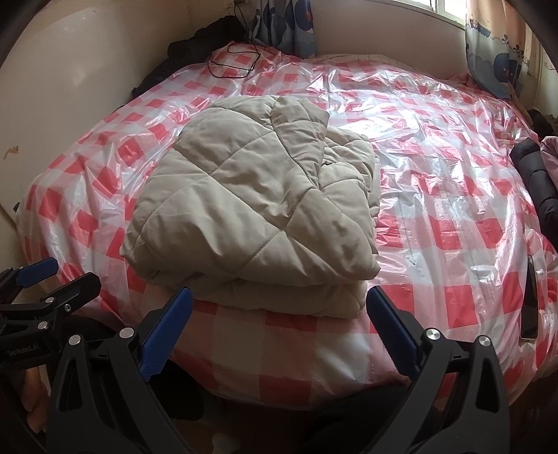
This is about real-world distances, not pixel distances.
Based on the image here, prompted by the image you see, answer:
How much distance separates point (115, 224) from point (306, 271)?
0.371 meters

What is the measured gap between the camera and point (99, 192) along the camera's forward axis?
0.351m

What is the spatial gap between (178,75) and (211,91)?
0.185 meters

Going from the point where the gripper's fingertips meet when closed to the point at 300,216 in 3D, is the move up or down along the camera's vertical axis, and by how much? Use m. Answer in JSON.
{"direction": "up", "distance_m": 0.047}

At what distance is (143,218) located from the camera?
20.2cm

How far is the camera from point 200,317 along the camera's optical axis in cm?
23.8

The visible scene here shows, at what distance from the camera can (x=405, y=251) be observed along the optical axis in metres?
0.268

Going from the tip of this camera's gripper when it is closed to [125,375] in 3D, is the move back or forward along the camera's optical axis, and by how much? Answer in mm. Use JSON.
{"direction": "back", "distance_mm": 86}

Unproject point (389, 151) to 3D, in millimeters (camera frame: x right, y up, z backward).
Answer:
(248, 170, -408)

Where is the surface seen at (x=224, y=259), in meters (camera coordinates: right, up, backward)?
(-0.047, -0.027, -0.186)

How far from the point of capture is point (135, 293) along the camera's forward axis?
0.264 m

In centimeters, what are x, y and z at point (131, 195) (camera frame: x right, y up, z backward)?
(-32.3, 7.3, -39.8)

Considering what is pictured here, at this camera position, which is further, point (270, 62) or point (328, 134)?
point (270, 62)

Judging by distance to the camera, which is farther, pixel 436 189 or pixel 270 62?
pixel 270 62

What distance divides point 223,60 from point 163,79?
0.278 m

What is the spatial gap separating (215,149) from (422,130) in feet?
1.904

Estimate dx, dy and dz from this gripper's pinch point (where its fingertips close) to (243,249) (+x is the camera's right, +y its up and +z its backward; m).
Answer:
(-0.030, 0.018, -0.056)

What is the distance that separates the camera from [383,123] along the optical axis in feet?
1.606

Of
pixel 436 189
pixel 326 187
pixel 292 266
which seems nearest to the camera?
pixel 292 266

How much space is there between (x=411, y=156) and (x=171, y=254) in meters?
0.486

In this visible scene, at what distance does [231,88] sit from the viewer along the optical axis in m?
0.717

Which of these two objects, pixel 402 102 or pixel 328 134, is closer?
pixel 328 134

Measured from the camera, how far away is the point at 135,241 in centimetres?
19.8

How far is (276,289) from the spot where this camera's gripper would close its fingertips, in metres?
0.097

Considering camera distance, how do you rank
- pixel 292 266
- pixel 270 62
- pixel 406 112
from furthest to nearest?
pixel 270 62, pixel 406 112, pixel 292 266

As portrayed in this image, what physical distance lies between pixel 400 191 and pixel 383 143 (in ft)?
0.523

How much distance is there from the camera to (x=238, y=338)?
0.733 feet
